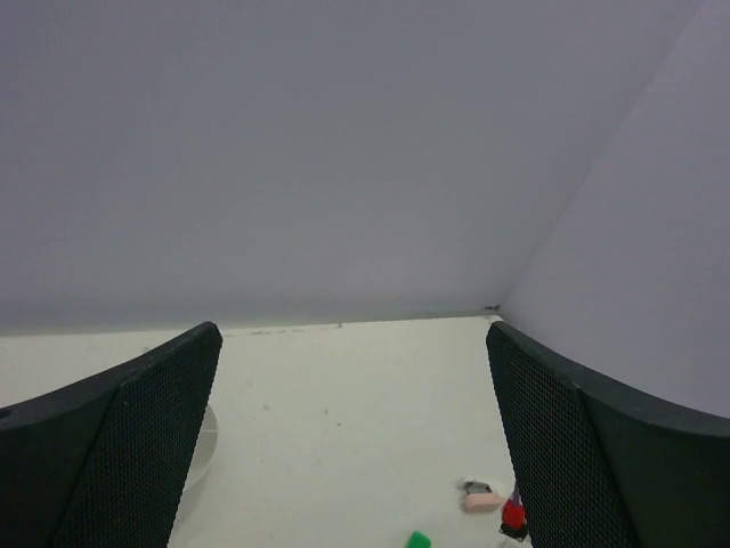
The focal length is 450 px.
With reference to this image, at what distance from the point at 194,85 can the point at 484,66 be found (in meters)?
0.41

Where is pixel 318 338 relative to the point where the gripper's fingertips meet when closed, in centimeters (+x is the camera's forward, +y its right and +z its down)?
(63.2, -8.5, 8.2)

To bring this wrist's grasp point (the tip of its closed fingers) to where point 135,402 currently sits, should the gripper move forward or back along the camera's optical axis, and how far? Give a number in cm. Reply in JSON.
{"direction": "back", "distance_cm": 5.1}

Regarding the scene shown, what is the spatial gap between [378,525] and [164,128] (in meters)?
0.55

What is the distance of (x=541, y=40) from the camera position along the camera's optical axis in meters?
0.67

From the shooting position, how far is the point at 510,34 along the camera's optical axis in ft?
2.10

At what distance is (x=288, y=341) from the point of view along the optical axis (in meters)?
0.75

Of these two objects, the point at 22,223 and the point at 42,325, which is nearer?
the point at 22,223

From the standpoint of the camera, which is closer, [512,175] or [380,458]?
[380,458]

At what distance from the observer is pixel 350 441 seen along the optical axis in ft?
2.09

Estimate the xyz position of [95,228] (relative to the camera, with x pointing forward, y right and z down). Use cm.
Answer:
(56.7, -35.7, -6.2)

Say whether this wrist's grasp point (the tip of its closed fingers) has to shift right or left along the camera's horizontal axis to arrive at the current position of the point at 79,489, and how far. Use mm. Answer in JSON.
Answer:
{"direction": "left", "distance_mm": 44}

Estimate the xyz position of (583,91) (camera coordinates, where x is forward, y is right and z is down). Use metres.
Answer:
(0.774, 0.371, -0.325)

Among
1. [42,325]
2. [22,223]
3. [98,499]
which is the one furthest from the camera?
[42,325]

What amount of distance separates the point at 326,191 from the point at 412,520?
476 millimetres

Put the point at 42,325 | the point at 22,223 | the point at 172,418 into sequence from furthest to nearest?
the point at 42,325 > the point at 22,223 > the point at 172,418

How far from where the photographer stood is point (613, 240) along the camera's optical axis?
35.49 inches

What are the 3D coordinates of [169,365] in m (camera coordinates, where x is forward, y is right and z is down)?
(0.114, -0.052, 0.023)

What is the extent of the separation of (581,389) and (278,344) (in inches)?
26.83

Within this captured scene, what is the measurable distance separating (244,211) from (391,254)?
0.30 meters

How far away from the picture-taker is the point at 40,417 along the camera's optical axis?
0.07 metres

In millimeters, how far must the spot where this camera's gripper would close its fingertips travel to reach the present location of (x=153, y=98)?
481

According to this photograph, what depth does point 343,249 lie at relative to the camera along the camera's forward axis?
777 mm

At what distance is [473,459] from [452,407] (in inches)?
3.87

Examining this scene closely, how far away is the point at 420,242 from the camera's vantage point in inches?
33.42

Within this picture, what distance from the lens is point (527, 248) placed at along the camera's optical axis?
1.02 m

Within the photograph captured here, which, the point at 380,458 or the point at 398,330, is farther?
the point at 398,330
